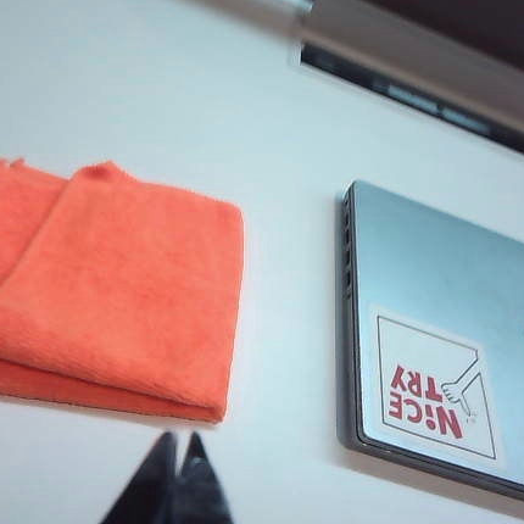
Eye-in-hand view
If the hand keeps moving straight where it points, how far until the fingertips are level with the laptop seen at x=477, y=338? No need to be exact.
10in.
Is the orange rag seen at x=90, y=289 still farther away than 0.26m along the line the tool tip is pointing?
No.
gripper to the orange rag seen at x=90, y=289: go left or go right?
Left.
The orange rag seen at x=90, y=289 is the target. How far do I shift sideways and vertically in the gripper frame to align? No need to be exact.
Left 3in; down 4in.
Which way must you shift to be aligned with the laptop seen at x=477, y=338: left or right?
Right.
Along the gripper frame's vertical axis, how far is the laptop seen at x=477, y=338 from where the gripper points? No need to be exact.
Down 7in.
